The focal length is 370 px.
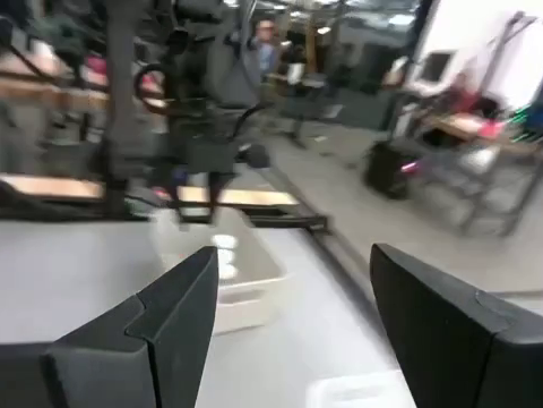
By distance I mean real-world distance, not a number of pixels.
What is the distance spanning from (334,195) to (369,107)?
201.8 centimetres

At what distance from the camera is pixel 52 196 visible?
63.9 cm

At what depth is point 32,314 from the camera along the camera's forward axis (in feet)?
1.382

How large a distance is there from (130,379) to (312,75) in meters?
4.570

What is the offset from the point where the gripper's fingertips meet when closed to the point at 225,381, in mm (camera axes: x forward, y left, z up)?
(290, 59, -175)

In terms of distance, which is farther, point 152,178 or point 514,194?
point 514,194

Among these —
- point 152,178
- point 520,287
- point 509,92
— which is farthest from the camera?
point 509,92

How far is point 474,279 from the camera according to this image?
2.435 m

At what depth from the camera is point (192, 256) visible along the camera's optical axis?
97mm

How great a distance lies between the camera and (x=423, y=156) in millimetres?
3330

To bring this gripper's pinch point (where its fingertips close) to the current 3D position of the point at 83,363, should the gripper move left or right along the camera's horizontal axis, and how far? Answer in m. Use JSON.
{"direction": "left", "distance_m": 0.029}

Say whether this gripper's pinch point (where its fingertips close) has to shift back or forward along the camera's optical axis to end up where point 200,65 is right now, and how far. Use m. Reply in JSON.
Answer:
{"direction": "forward", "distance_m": 0.230}

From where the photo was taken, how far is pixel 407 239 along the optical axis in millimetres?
2770

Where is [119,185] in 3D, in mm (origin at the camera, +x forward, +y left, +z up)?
(617, 258, 32)

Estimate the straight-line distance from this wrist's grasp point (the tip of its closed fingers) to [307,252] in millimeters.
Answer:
588

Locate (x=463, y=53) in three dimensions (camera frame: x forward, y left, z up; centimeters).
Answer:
(394.4, -206.8, 161.7)

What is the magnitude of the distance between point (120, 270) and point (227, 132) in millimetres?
286

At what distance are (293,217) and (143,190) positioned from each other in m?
0.304

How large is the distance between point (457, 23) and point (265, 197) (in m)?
4.210

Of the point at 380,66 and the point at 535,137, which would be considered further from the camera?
the point at 380,66

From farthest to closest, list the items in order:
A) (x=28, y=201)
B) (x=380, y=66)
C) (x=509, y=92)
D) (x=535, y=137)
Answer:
(x=380, y=66) → (x=509, y=92) → (x=535, y=137) → (x=28, y=201)

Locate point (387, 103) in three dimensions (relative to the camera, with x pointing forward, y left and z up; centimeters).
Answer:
(480.0, -151.4, 131.0)

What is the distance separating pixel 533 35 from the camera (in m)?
3.495

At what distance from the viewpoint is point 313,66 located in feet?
14.173

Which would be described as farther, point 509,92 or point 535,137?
point 509,92

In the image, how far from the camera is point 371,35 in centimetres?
443.6

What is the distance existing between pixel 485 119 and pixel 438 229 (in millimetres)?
1150
